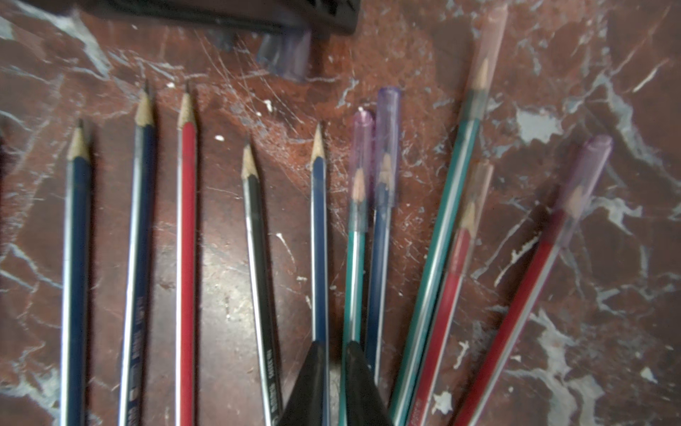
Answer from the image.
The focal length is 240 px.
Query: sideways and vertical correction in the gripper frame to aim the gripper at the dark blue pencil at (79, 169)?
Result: left by 11 centimeters, up by 6 centimeters
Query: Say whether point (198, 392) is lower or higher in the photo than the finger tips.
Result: lower
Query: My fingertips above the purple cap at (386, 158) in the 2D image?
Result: no
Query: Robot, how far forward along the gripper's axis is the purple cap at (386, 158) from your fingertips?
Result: 4 centimeters
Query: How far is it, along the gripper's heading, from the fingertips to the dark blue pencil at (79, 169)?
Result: 4 centimeters
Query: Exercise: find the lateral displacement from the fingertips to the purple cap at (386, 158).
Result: right by 2 centimeters
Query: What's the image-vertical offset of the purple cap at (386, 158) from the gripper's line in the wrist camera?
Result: up by 6 centimeters
